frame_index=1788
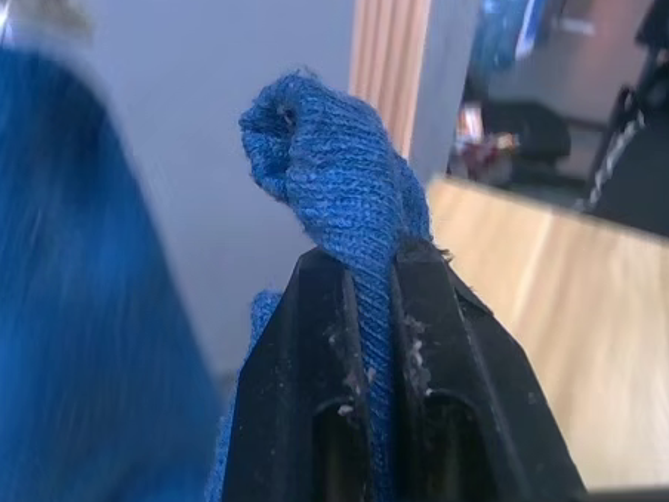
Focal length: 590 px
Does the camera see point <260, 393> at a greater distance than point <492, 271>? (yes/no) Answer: No
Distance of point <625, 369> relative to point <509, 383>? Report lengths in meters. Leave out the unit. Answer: 0.312
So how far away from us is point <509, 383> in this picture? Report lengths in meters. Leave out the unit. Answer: 0.067
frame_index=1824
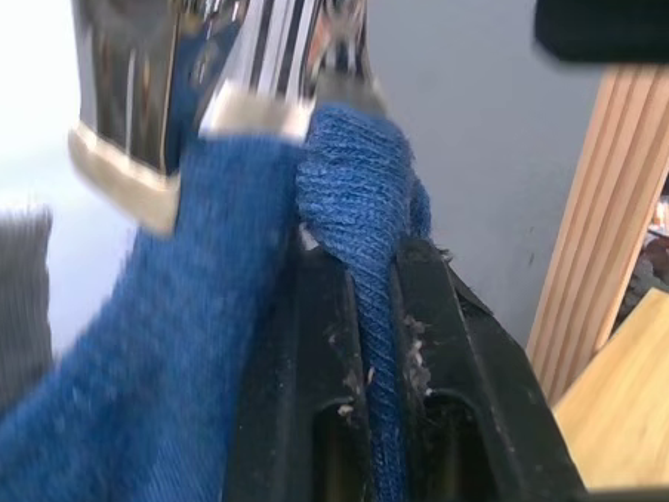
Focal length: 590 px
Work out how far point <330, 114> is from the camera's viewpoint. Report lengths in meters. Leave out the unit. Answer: 0.087
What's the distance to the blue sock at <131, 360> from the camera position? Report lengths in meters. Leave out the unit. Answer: 0.085
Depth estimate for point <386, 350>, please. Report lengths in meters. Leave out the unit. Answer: 0.074
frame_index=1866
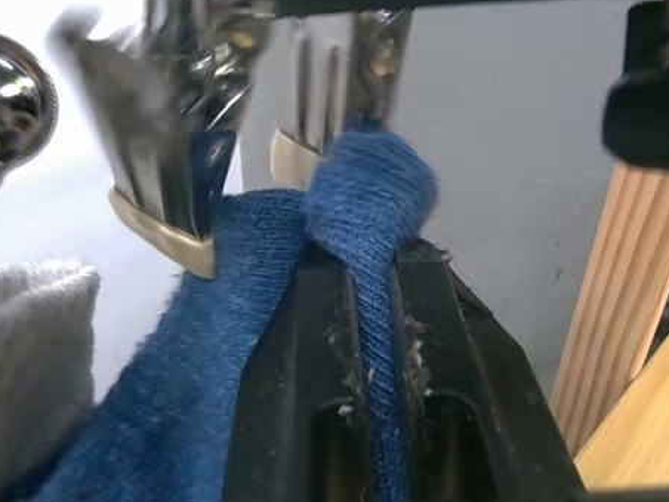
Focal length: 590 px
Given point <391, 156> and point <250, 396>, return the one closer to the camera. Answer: point <250, 396>
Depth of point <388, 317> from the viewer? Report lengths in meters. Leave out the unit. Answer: 0.078
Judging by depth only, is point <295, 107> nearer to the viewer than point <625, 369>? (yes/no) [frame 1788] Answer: Yes
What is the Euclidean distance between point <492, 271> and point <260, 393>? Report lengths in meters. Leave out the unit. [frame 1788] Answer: 0.347
